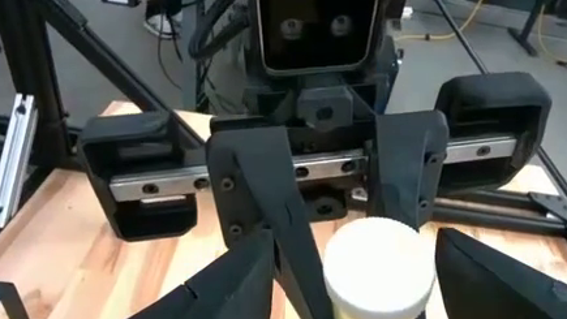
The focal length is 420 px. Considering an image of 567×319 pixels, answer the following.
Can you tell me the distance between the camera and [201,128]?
64.9 centimetres

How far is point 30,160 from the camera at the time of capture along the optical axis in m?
0.56

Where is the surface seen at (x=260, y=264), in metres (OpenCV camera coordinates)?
(-0.005, 0.022, 0.086)

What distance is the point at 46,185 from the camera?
552 mm

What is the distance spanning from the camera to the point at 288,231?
0.444 ft

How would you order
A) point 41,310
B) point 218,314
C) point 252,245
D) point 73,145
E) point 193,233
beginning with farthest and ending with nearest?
point 73,145 > point 193,233 > point 41,310 > point 252,245 > point 218,314

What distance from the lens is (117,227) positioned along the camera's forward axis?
182mm

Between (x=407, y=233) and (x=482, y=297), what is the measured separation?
25 millimetres

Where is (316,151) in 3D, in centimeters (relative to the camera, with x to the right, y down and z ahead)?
(1.4, -0.3, 17.8)

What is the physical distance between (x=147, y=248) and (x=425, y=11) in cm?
411.1

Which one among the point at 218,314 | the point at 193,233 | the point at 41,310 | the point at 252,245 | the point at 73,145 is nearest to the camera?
the point at 218,314

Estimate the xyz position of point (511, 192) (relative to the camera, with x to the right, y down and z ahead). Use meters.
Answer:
(0.352, 0.050, 0.620)

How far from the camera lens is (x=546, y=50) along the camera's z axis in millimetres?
3651

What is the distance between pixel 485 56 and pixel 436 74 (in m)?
0.72

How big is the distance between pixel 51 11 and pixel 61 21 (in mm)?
13

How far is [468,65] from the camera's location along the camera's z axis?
125.47 inches

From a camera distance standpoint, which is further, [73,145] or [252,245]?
[73,145]

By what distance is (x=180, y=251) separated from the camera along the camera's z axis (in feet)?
1.61

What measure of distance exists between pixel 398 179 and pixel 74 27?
43.8 cm

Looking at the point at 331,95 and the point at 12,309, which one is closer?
the point at 331,95

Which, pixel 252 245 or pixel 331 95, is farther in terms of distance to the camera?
pixel 331 95

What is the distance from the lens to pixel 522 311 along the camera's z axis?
6.6cm

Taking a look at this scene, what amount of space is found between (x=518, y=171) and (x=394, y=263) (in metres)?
0.13
